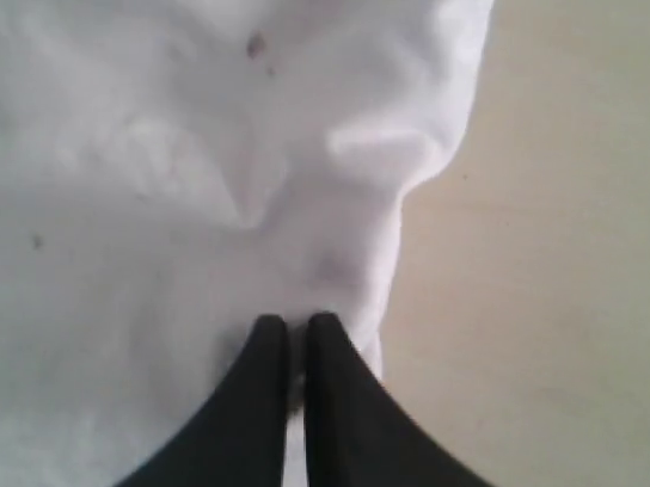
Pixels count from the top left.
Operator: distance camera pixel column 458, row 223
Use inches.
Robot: around 6.6 inches
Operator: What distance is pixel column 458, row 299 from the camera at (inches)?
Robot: around 6.8 inches
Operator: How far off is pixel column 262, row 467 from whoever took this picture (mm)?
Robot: around 70 millimeters
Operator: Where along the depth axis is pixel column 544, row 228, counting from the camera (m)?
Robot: around 0.166 meters
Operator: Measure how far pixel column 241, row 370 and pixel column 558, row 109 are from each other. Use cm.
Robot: around 11.3 centimeters
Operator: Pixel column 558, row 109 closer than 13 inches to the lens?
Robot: yep
